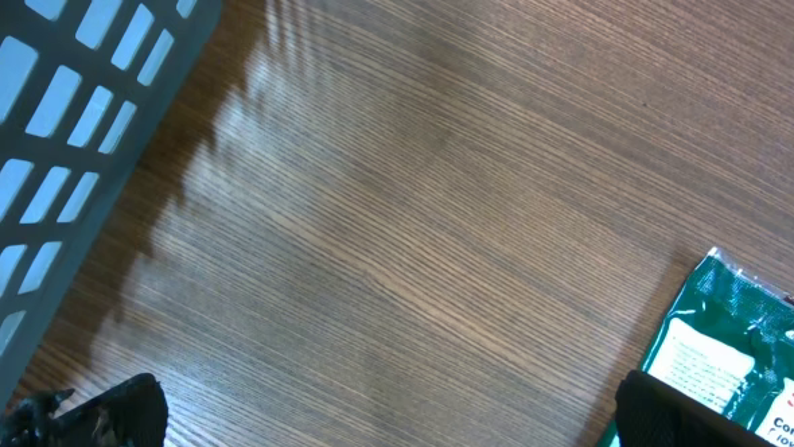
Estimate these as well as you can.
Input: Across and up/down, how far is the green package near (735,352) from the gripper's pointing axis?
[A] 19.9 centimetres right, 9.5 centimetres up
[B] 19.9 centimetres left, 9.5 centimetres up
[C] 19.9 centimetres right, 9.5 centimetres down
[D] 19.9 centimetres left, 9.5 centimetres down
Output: [C]
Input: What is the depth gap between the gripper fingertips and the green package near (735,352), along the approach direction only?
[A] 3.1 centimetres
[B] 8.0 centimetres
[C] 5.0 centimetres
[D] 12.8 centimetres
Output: [D]
